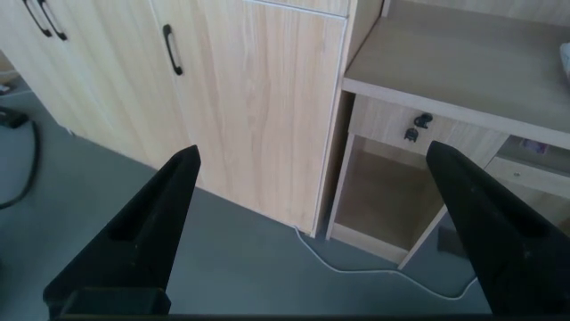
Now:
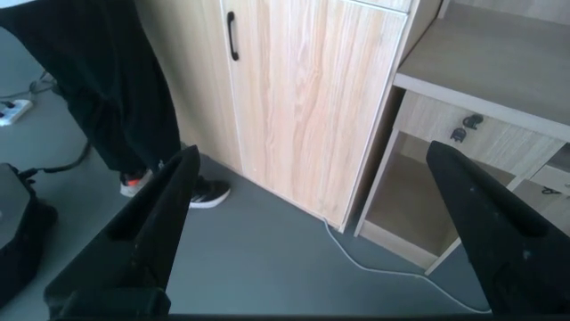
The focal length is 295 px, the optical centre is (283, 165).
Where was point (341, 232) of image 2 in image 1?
[313, 237]
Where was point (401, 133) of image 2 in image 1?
[357, 137]
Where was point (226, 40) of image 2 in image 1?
[166, 54]
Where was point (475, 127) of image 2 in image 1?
[426, 126]
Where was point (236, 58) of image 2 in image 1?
[180, 73]
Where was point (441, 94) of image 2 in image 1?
[390, 96]
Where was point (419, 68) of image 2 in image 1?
[366, 70]
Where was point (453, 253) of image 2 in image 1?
[422, 246]
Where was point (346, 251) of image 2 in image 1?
[319, 257]
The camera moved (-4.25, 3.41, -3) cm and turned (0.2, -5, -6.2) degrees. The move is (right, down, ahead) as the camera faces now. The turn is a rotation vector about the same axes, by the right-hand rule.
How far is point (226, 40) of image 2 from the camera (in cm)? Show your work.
Same point in image 1: (166, 54)
Lens distortion: small
Corrected for the turn = (166, 54) rotated by (-0.2, 5, 6.2) degrees = (207, 48)
Disparity in x = 207 - 226 = -19 px
Pixels from centre = 207 - 283 = -76 px
Depth = (focal length × move right - pixels from centre × move ahead) / disparity = (295 × (-4.25) - (-76) × (-3)) / (-19) = (-1253.75 - 228) / (-19) = -1481.75 / (-19) = 78.0 cm
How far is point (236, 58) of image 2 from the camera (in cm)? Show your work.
Same point in image 1: (180, 73)
Lens distortion: small
Corrected for the turn = (180, 73) rotated by (-0.2, 5, 6.2) degrees = (218, 67)
Disparity in x = 218 - 236 = -18 px
Pixels from centre = 218 - 283 = -65 px
Depth = (focal length × move right - pixels from centre × move ahead) / disparity = (295 × (-4.25) - (-65) × (-3)) / (-18) = (-1253.75 - 195) / (-18) = -1448.75 / (-18) = 80.5 cm
